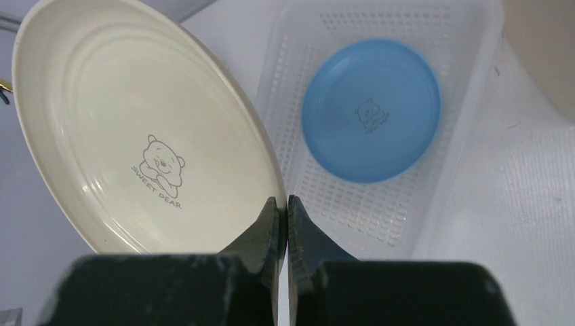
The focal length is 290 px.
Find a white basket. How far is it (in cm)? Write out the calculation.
Location: (374, 216)
Endpoints: (262, 75), (464, 140)
Size in pixels = sqrt((464 - 262)^2 + (140 - 75)^2) = 212 px
Actual size ≈ 33.0 cm
Depth = focal length * actual size / size in pixels = 290 * 33.0 / 212 = 45.1 cm
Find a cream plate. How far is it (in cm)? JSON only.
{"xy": [146, 137], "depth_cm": 17.5}
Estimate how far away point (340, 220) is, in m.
0.46
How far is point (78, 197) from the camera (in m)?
0.21
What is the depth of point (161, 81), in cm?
15.0
